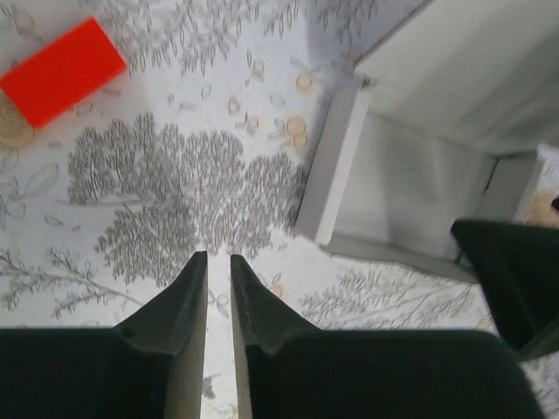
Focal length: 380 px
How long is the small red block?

About 4.9 centimetres, I think.

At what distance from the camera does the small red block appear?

The camera is 16.3 centimetres from the small red block.

